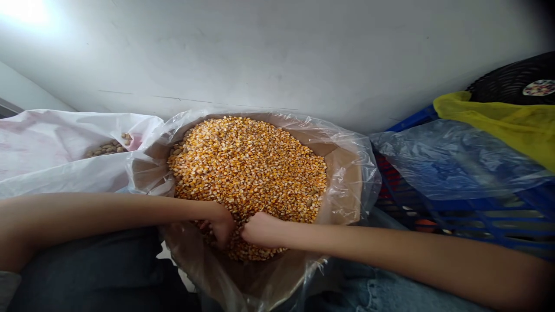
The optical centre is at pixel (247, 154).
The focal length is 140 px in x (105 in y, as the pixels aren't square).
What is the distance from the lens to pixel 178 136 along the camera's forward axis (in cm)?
32.8

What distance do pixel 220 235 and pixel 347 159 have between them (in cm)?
35.0

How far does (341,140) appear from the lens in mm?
345

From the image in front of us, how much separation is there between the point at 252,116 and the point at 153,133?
0.259 m

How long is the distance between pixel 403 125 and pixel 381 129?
0.073 m

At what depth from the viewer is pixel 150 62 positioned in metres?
0.315

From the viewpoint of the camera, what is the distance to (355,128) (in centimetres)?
43.7

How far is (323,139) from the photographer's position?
0.381m

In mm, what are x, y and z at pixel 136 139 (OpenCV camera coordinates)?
(-375, -69, 461)

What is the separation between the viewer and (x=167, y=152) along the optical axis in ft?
1.107

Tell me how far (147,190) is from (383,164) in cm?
62.4

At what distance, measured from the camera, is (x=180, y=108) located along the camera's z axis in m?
0.460

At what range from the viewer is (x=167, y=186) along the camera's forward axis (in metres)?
0.282

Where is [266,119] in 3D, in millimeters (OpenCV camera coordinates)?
(59, -144, 420)

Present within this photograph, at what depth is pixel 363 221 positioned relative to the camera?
0.222 metres

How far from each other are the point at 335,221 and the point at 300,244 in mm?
104

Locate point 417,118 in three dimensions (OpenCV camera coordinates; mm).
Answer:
(417, -120, 335)

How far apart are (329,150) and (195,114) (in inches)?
16.29
